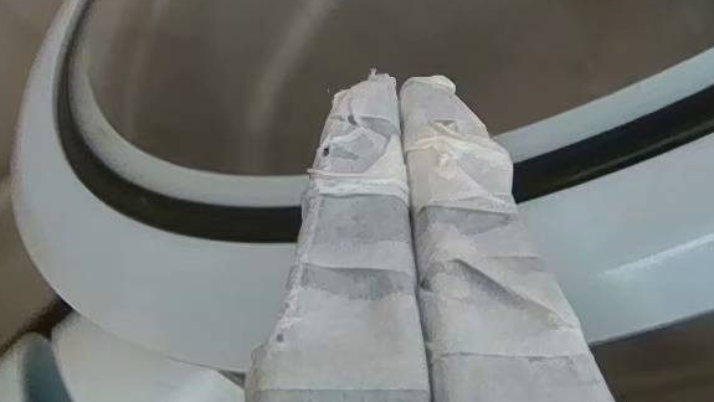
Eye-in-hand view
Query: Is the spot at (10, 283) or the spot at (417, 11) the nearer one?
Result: the spot at (417, 11)
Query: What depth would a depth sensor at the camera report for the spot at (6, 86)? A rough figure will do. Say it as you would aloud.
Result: forty-four centimetres
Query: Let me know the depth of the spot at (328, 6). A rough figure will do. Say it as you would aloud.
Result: thirty-seven centimetres
